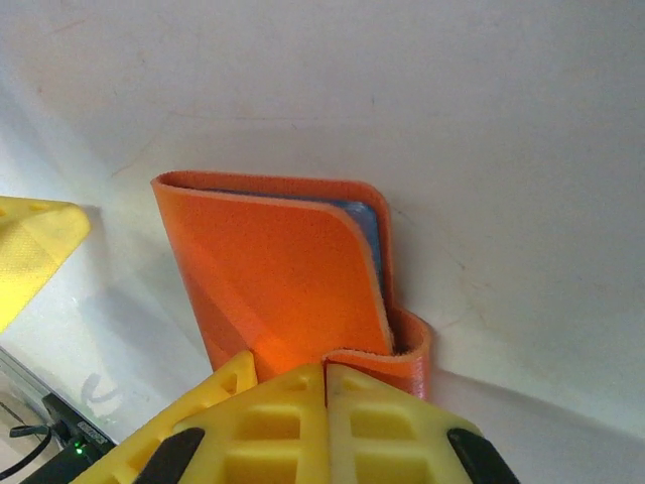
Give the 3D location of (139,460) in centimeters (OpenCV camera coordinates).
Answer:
(-4.0, 4.8, 8.6)

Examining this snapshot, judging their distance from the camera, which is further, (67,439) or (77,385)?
(67,439)

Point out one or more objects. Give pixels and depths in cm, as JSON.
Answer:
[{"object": "card holder", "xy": [282, 283], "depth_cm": 9.5}]

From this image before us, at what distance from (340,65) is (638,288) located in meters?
0.064

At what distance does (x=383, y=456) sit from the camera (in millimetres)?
59

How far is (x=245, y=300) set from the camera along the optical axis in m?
0.107

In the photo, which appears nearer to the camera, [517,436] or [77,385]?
[517,436]

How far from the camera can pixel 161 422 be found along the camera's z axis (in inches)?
3.66

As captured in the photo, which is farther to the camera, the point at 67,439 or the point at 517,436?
the point at 67,439

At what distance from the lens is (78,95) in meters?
0.135

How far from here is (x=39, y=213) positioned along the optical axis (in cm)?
14.5

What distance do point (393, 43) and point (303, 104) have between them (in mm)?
23

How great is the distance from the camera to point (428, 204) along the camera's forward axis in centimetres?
7.7

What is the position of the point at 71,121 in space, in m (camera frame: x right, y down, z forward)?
(-0.092, -0.045, 0.145)

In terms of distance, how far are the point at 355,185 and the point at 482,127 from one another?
0.028 m

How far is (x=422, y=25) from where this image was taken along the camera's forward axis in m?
0.064

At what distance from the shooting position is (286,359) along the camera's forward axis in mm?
108

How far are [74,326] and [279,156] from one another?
236 mm
